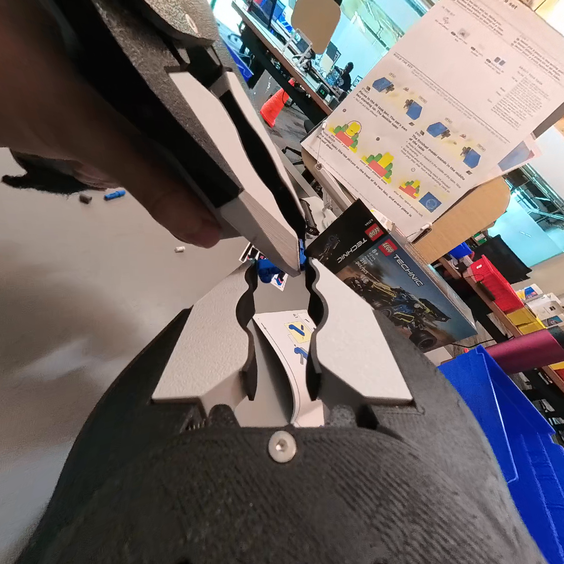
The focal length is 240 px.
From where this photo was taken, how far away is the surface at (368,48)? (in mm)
4499 mm
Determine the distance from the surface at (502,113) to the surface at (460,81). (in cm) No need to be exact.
9 cm
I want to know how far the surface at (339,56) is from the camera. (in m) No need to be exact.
4.60 m
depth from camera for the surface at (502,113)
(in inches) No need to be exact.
16 in
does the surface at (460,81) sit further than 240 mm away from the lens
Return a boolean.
True
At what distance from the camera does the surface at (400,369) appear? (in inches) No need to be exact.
3 in
